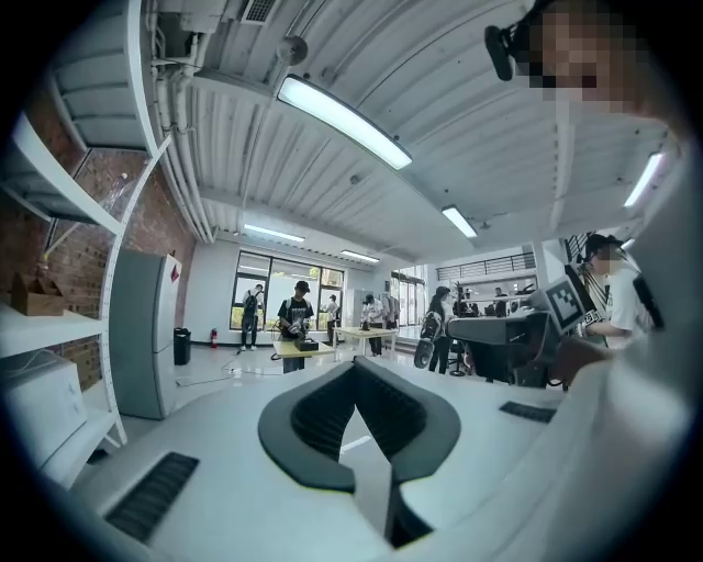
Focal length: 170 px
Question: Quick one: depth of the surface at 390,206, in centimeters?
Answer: 269.8

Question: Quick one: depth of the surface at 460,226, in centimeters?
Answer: 239.2

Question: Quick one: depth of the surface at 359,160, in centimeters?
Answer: 176.4

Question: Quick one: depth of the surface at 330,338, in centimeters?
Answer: 500.7

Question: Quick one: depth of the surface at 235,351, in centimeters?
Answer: 313.7

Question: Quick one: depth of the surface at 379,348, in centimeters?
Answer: 375.3

